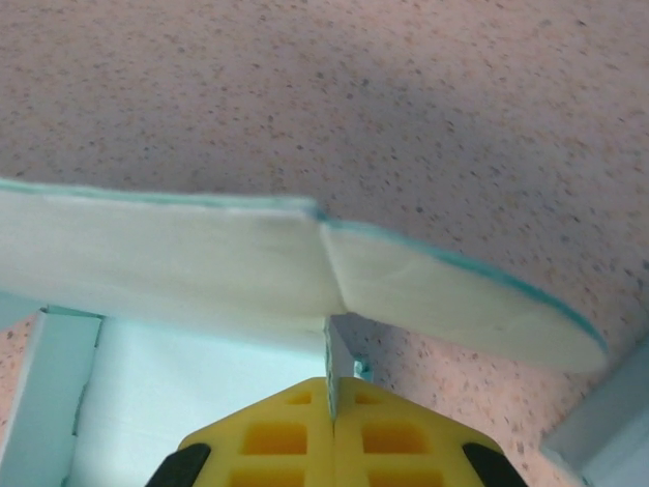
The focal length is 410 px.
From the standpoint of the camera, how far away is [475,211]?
20.6 centimetres

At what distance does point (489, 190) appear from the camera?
0.208 meters

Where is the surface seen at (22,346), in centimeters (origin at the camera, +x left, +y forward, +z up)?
(17.0, 22.6, -5.8)

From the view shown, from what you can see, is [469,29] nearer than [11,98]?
Yes

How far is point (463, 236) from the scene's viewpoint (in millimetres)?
205

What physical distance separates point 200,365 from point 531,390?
6.42 inches

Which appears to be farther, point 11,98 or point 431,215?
point 11,98

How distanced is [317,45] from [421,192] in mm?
108

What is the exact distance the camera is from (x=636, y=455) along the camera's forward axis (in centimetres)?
14.1

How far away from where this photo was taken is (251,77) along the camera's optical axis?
0.788 ft

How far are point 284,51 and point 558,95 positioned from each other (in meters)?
0.155

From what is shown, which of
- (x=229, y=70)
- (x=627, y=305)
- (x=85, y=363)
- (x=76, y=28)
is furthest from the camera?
(x=76, y=28)

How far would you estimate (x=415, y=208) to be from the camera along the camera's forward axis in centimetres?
21.1

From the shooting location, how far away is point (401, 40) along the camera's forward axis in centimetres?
23.1

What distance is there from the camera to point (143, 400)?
209mm

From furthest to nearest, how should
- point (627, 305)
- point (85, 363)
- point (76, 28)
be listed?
point (76, 28), point (85, 363), point (627, 305)

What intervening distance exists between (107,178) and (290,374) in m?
0.157

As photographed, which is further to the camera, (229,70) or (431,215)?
(229,70)

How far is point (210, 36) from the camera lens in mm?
250

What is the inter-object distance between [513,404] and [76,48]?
329 millimetres

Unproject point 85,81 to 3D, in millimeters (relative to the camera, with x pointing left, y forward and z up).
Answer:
(151, 256, 102)

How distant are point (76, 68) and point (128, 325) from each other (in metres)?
0.170

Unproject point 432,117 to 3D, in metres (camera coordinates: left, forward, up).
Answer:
(-0.059, 0.220, 0.068)
